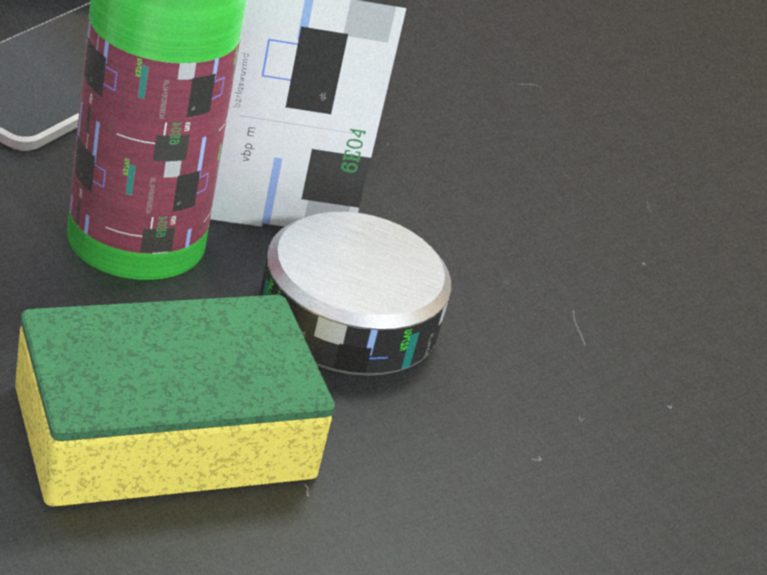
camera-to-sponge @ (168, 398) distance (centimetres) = 59.8
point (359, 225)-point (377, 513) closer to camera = point (377, 513)
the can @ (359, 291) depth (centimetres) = 68.8
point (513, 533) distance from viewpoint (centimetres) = 63.7
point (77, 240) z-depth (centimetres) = 72.1
